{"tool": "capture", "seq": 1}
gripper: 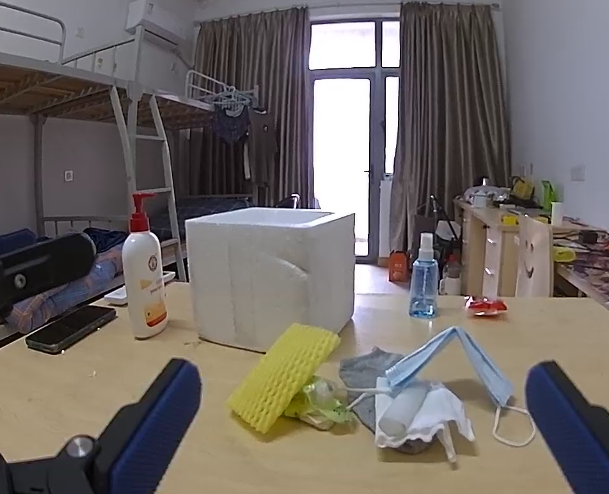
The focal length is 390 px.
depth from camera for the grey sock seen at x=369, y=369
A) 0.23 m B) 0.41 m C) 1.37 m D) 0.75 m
B) 0.41 m
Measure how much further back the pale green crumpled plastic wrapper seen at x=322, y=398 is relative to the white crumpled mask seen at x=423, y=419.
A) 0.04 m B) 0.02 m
A) 0.04 m
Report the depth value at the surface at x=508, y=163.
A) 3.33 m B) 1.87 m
A) 3.33 m
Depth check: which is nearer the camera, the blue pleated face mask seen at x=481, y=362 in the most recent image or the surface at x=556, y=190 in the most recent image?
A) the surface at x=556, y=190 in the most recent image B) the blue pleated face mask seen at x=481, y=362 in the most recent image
B) the blue pleated face mask seen at x=481, y=362 in the most recent image
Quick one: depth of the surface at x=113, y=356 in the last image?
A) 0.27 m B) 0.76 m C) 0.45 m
C) 0.45 m
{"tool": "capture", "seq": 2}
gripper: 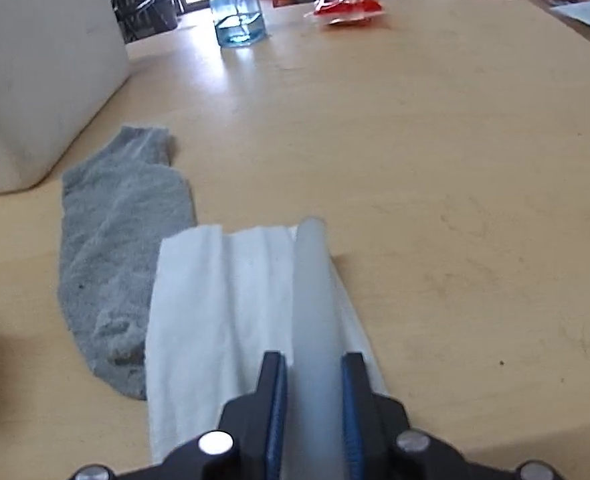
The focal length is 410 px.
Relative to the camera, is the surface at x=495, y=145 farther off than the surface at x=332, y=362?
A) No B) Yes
B) Yes
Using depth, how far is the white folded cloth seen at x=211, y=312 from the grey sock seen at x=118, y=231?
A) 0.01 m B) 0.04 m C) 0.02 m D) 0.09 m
D) 0.09 m
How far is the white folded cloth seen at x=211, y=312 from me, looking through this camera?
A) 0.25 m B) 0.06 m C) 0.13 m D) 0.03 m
C) 0.13 m
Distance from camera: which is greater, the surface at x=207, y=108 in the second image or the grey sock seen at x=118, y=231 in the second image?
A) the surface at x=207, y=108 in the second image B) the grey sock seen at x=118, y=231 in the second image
A) the surface at x=207, y=108 in the second image
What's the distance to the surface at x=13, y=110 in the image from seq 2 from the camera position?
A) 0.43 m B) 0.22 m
B) 0.22 m
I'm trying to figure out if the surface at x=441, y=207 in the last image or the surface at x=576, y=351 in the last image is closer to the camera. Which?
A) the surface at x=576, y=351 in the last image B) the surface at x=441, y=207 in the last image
A) the surface at x=576, y=351 in the last image
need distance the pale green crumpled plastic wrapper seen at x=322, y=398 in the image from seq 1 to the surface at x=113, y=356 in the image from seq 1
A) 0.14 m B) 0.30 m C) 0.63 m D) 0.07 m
B) 0.30 m
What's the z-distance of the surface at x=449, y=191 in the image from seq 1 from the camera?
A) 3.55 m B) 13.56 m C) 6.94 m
A) 3.55 m
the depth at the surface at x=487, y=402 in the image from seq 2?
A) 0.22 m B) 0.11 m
B) 0.11 m
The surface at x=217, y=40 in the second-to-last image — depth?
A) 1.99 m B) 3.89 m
B) 3.89 m
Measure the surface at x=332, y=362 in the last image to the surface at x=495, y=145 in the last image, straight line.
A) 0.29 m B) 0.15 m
B) 0.15 m
